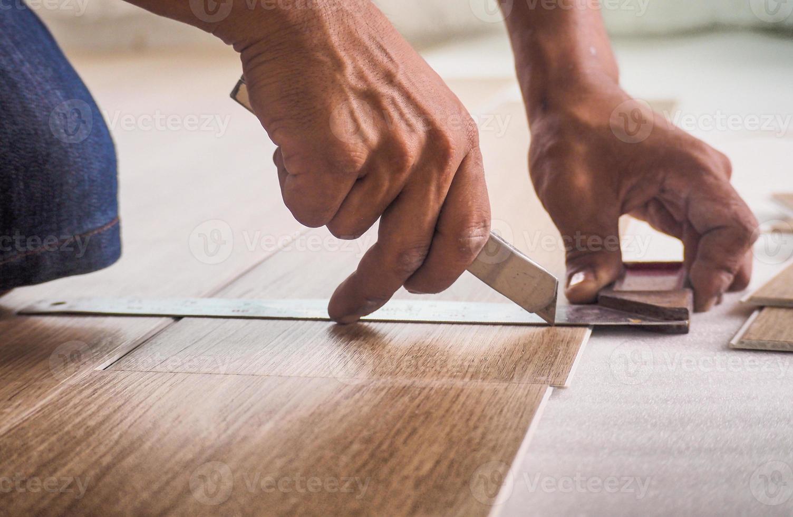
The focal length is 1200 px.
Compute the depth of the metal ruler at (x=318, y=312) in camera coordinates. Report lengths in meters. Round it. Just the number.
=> 0.57
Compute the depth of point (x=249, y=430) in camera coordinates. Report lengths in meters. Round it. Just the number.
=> 0.46
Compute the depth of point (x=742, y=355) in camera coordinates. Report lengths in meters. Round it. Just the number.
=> 0.52
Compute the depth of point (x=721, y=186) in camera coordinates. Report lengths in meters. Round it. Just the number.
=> 0.58
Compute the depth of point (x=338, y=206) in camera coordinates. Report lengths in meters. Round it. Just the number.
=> 0.48
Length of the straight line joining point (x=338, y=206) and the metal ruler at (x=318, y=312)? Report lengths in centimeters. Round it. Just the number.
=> 10
